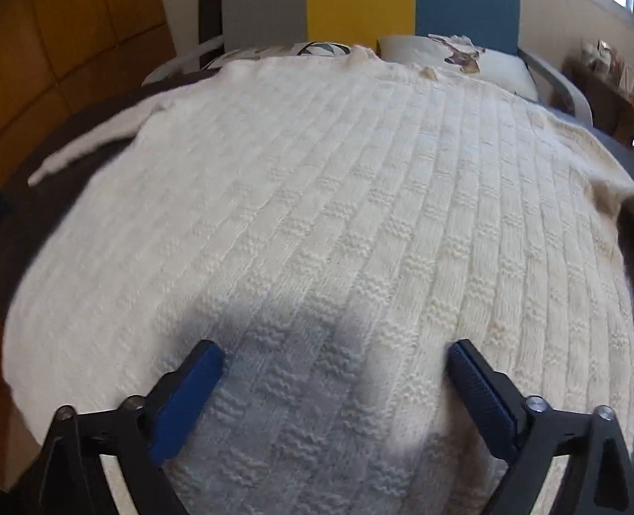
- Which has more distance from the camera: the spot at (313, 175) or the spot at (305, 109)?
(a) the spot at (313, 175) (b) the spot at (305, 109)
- (b) the spot at (305, 109)
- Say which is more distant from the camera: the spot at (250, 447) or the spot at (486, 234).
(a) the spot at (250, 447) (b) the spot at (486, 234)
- (b) the spot at (486, 234)
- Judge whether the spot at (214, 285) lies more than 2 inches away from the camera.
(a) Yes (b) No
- (a) Yes
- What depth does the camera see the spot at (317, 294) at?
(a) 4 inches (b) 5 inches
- (b) 5 inches
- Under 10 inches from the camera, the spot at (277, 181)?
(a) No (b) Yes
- (b) Yes
